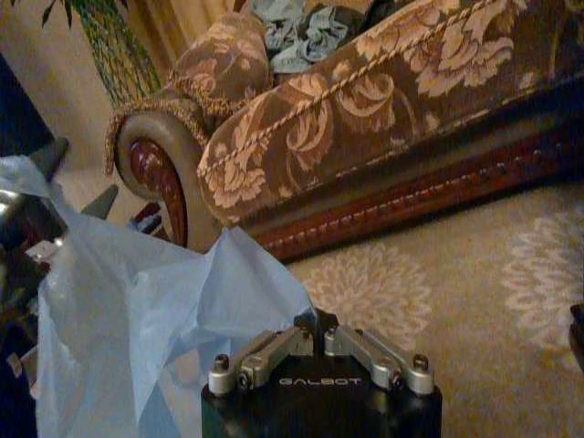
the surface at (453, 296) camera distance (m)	0.74
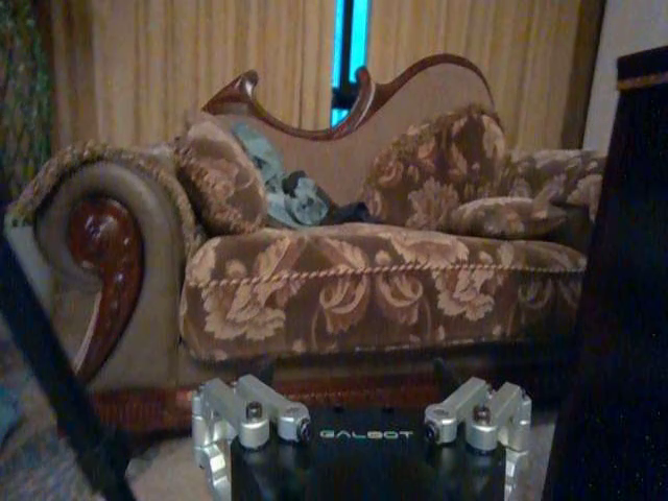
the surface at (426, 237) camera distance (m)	1.04
